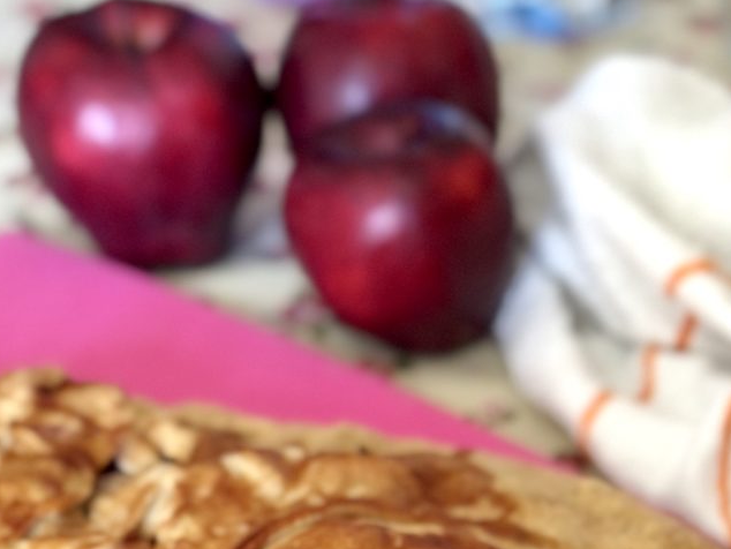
Is the red apple located at (143, 126) small enough across to fit a 70 mm opening? Answer in JSON.
Answer: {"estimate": false}
